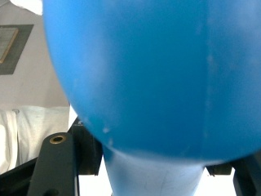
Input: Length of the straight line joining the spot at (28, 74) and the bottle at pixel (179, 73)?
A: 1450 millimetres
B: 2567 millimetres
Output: A
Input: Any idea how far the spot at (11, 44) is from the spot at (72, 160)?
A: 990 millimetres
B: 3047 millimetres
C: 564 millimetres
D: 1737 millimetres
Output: D
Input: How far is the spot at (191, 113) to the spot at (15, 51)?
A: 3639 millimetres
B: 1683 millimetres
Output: B
